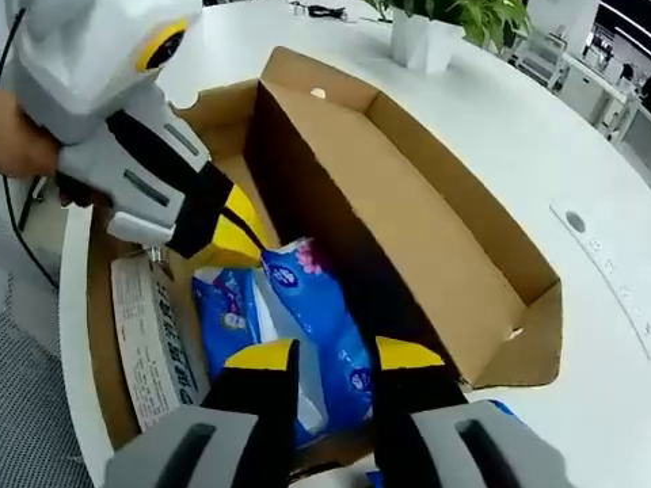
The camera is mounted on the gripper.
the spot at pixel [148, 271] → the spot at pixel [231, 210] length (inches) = 2.6
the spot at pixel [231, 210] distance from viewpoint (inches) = 6.1
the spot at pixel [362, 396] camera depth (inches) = 5.4
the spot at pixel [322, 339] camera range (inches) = 6.0
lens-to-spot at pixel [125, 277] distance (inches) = 5.7
